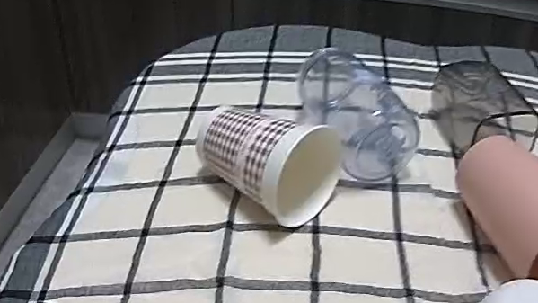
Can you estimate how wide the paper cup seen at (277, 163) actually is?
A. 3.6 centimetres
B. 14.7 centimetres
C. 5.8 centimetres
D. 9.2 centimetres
C

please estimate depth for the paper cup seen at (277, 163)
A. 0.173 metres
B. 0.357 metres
B

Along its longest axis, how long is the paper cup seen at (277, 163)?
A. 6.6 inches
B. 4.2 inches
B

